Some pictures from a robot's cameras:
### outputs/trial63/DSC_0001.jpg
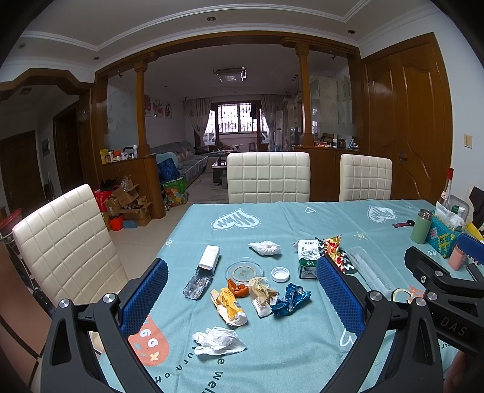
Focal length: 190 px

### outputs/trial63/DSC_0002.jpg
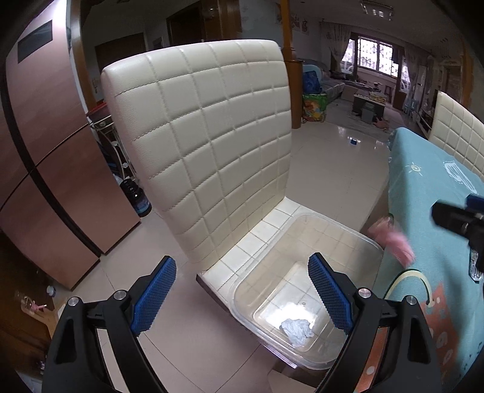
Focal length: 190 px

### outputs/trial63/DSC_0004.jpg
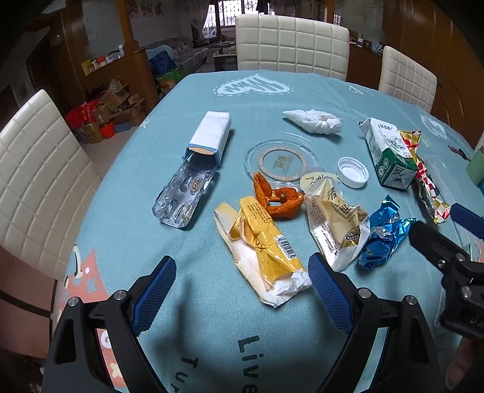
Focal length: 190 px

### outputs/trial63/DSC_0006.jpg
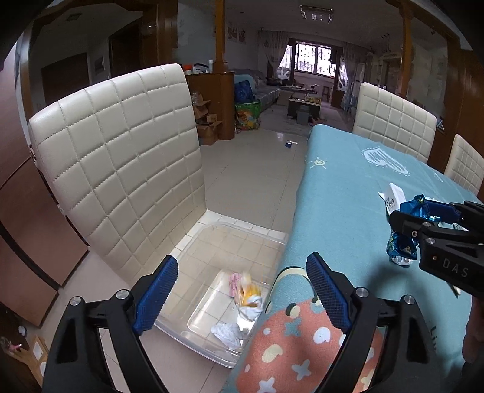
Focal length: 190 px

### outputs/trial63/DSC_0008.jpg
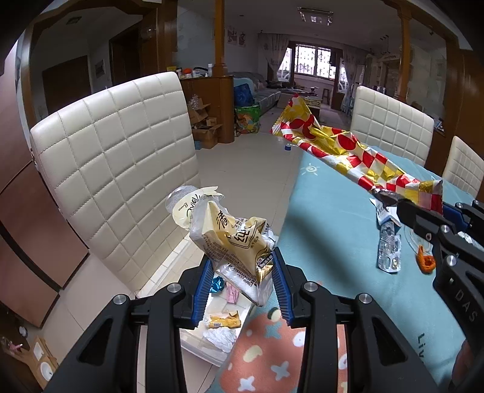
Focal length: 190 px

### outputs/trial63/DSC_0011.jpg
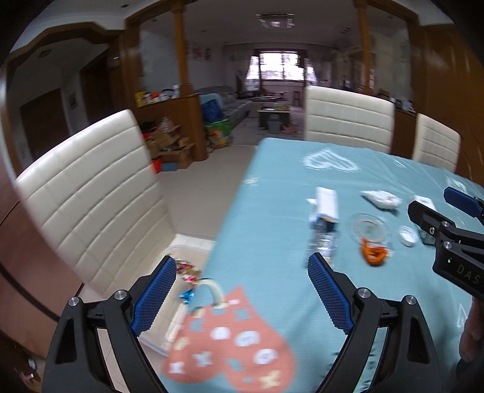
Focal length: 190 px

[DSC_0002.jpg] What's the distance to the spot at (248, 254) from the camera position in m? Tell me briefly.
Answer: It's about 0.508 m away.
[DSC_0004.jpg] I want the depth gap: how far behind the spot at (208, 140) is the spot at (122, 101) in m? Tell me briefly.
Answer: It's 1.325 m deeper.
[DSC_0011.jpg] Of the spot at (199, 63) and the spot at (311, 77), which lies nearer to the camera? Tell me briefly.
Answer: Should be the spot at (199, 63).
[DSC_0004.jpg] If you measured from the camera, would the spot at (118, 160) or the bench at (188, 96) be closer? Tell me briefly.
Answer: Looks like the spot at (118, 160).
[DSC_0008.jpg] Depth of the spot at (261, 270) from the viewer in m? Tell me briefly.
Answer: Depth: 0.109 m.
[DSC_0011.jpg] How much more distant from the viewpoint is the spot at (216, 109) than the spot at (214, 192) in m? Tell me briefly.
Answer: Looks like 0.734 m.
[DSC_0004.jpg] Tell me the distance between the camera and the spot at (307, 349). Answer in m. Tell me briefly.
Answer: 0.098 m from the camera.
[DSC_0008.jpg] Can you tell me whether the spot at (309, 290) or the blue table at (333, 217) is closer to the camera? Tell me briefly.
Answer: It looks like the spot at (309, 290) is nearer.
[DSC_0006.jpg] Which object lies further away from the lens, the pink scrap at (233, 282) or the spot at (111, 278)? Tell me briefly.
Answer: The spot at (111, 278) is the more distant one.
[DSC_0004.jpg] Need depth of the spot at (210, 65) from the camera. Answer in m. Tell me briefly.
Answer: Estimated at 3.038 m.
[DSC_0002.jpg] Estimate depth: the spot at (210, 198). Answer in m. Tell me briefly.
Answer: It's 0.358 m away.
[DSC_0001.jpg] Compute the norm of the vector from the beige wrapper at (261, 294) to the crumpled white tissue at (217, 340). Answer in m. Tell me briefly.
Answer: Close to 0.120 m.
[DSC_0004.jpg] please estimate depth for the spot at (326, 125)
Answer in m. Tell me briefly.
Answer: Roughly 0.213 m from the viewpoint.
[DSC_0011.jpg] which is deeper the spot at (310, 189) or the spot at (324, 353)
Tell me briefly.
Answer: It's the spot at (310, 189).
